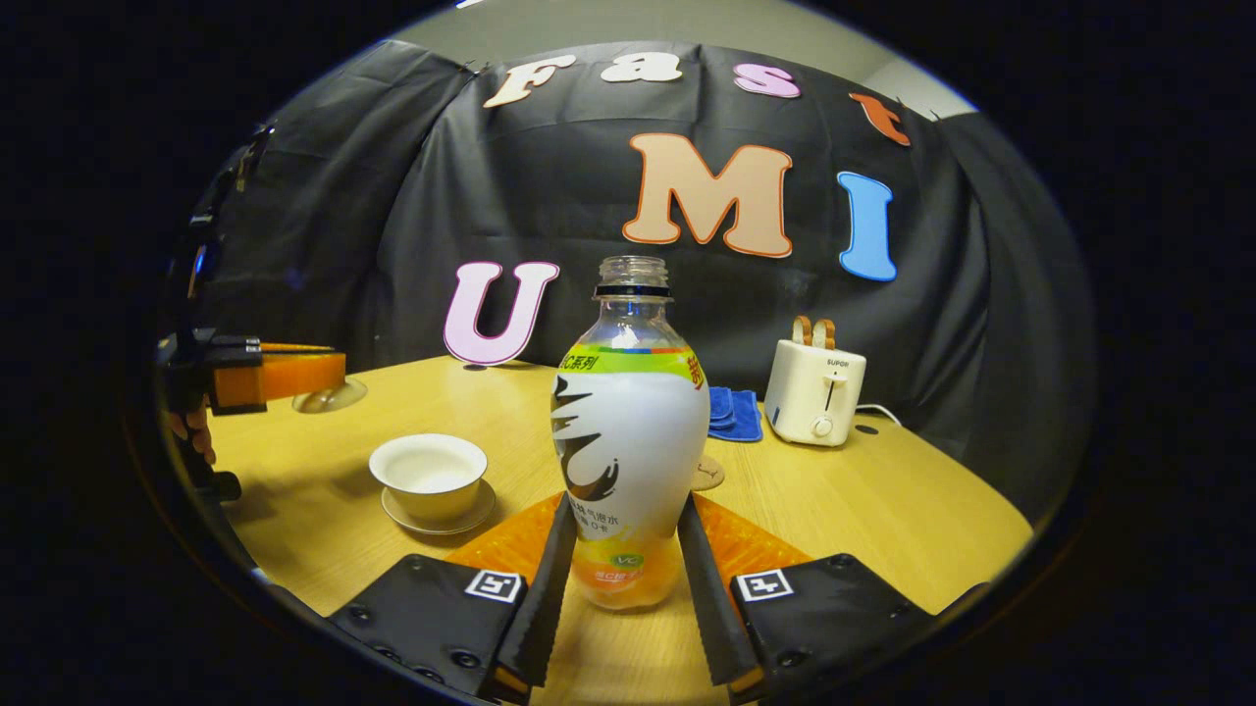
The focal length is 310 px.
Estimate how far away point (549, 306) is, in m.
0.723
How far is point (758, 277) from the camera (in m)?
0.602
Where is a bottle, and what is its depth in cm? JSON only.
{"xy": [630, 403], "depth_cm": 9.8}
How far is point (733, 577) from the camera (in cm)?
7.2
